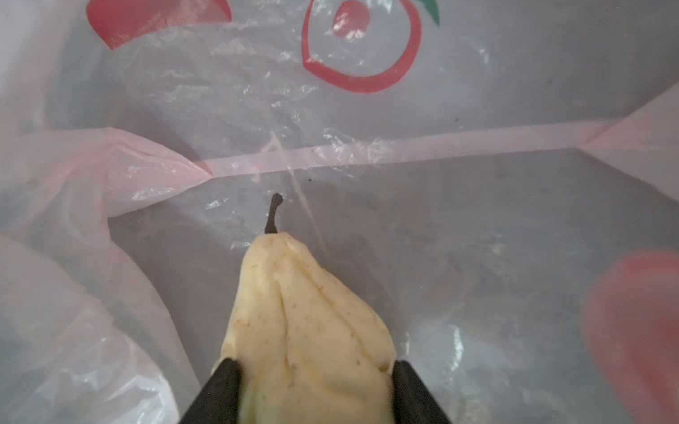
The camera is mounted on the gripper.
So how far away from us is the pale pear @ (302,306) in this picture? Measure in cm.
I'd say 8.9 cm.
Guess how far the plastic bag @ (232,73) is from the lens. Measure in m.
Approximately 0.137 m.
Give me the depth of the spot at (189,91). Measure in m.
It's 0.139 m away.
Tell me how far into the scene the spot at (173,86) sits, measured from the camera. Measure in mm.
139 mm or so.
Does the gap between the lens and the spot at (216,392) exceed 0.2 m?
No.
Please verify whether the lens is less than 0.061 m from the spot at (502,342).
No.
